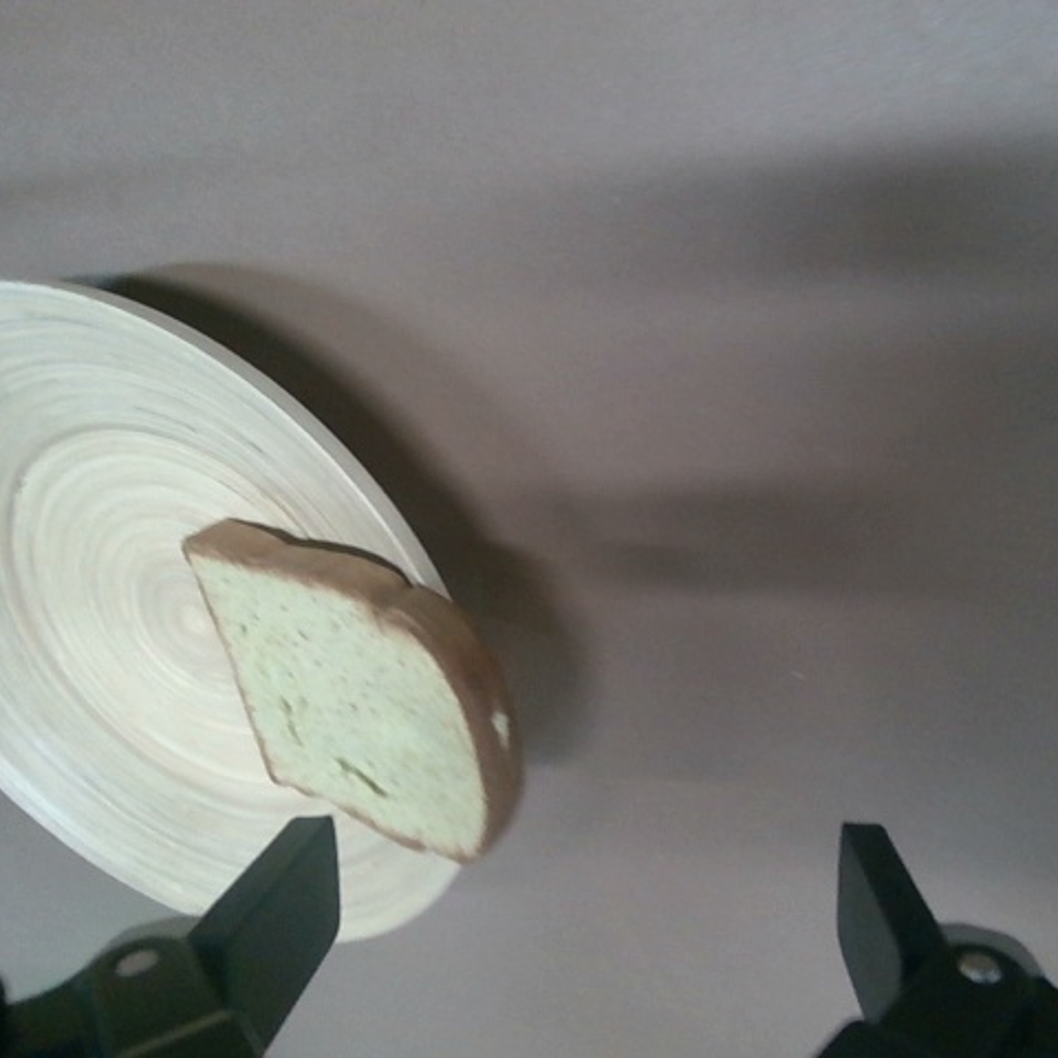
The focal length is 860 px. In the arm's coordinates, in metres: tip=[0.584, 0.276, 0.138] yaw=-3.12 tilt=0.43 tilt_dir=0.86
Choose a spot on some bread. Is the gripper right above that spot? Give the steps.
Bread: at (362, 695)
Going straight down, the gripper lands at: (741, 537)
Error right in the picture ≈ -0.120 m
Error up in the picture ≈ -0.050 m
Picture right, in the arm's axes = (cos(yaw), sin(yaw)) = (cos(-3.12), sin(-3.12)) = (-1.000, -0.022)
Picture up, in the arm's axes = (-sin(yaw), cos(yaw)) = (0.022, -1.000)
Move = error right × picture right + error up × picture up = -0.120 × (-1.000, -0.022) + (-0.050) × (0.022, -1.000) = (0.119, 0.053) m
Goal = tip + move = (0.584, 0.276) + (0.119, 0.053) = (0.703, 0.329) m
Distance to move = √(0.119² + 0.053²) = 0.130 m
Lined up (within 0.02 m)? 0.130 ≥ 0.02, so no
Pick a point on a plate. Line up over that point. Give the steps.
Plate: at (78, 571)
Going straight down, the gripper lands at: (741, 537)
Error right in the picture ≈ -0.293 m
Error up in the picture ≈ -0.048 m
Picture right, in the arm's axes = (cos(yaw), sin(yaw)) = (cos(-3.12), sin(-3.12)) = (-1.000, -0.022)
Picture up, in the arm's axes = (-sin(yaw), cos(yaw)) = (0.022, -1.000)
Move = error right × picture right + error up × picture up = -0.293 × (-1.000, -0.022) + (-0.048) × (0.022, -1.000) = (0.292, 0.054) m
Goal = tip + move = (0.584, 0.276) + (0.292, 0.054) = (0.876, 0.330) m
Distance to move = √(0.292² + 0.054²) = 0.297 m
Already lined up (within 0.02 m)? 0.297 ≥ 0.02, so no
